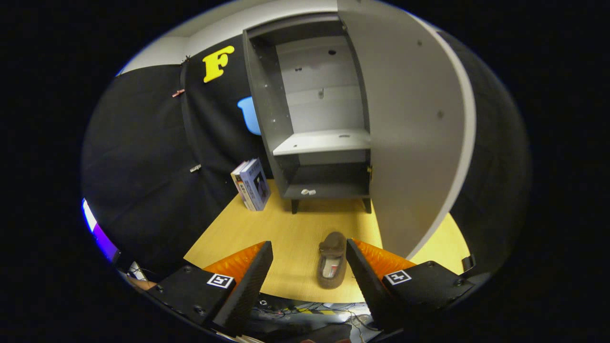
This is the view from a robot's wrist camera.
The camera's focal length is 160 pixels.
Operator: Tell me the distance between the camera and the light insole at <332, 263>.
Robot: The light insole at <332, 263> sits about 40.1 centimeters away.
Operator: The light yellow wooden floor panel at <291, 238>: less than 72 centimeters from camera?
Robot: yes
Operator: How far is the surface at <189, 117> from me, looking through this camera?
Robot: The depth is 76.3 centimeters.
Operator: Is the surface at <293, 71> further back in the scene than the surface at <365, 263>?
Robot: yes
